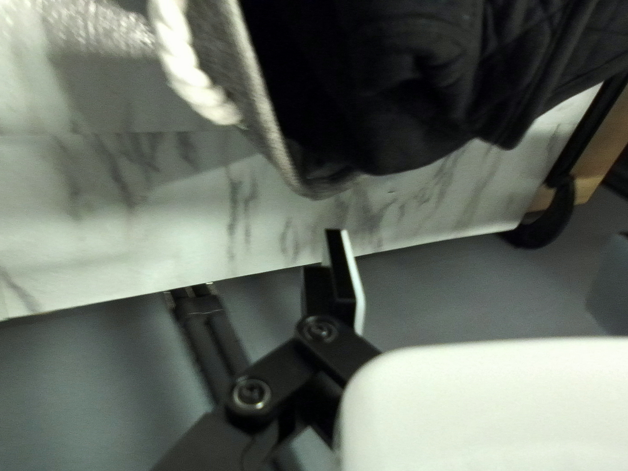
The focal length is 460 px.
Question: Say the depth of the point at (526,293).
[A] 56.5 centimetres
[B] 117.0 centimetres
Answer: A

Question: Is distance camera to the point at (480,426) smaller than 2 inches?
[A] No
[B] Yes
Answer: A

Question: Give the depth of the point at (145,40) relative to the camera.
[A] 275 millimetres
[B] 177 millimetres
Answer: A

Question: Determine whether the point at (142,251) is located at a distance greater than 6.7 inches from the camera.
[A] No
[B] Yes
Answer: B

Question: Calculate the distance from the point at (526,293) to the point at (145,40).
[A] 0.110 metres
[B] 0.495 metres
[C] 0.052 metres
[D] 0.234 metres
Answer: B

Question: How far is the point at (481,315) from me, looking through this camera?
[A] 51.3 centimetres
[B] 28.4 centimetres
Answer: A

